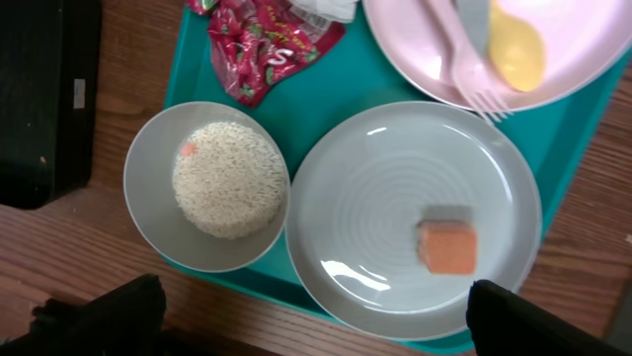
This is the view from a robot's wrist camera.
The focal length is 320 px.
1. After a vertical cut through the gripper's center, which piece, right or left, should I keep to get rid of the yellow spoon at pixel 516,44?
left
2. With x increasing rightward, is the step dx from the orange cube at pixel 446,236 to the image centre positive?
no
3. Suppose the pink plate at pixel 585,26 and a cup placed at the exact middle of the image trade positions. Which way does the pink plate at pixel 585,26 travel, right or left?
left
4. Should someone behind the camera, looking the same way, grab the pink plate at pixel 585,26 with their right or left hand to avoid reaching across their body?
right
